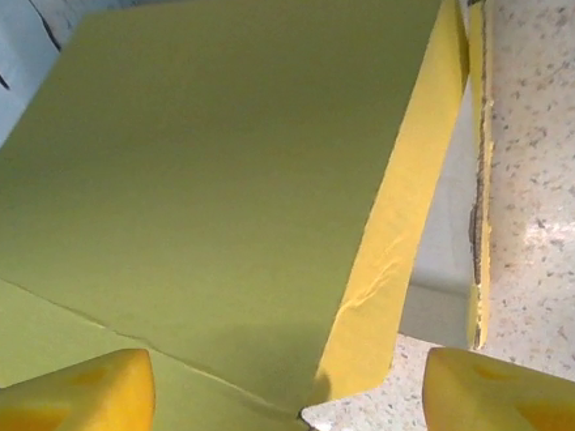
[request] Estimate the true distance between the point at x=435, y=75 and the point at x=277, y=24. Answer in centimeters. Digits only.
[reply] 6
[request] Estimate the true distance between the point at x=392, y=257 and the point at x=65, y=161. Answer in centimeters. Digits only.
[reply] 13
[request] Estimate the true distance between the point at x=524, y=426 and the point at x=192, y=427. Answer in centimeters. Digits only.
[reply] 8
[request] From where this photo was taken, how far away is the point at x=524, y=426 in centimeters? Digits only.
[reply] 7
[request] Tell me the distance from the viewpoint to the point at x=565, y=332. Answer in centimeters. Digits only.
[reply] 22
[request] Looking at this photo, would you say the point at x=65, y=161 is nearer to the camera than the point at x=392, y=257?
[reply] No.
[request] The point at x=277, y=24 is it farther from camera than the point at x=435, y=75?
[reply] Yes.
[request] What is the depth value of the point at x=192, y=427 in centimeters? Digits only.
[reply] 12
